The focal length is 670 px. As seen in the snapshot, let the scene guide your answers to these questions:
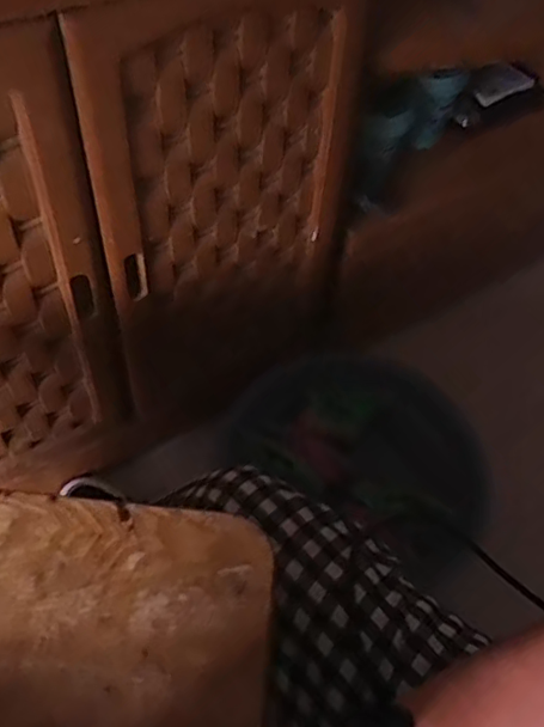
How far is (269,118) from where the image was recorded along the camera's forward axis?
638mm

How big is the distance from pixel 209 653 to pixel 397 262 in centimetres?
73.8

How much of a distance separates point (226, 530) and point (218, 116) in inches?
14.59

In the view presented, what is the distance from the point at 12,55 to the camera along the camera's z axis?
457mm

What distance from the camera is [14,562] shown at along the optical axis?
39.4 centimetres

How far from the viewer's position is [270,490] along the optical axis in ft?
1.671

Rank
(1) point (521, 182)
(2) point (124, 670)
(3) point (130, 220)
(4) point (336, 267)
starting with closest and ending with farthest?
(2) point (124, 670), (3) point (130, 220), (4) point (336, 267), (1) point (521, 182)

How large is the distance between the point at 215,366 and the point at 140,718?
54.0cm

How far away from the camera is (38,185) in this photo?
1.801 feet

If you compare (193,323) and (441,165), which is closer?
(193,323)

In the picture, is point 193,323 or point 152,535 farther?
point 193,323

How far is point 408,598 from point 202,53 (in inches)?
17.63

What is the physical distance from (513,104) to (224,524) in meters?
0.945

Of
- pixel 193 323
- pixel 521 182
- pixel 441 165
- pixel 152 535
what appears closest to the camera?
pixel 152 535

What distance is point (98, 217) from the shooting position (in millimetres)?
607

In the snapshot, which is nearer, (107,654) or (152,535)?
(107,654)

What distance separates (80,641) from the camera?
0.371 metres

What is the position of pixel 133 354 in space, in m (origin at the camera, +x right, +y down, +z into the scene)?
(-0.164, -0.011, 0.794)

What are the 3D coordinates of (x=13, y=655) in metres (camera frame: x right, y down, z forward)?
(-0.136, 0.153, 0.366)

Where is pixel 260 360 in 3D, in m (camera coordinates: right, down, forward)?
(-0.016, -0.005, 0.909)

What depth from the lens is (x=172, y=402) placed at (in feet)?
2.985

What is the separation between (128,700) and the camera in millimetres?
358

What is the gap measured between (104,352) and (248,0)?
0.399 meters
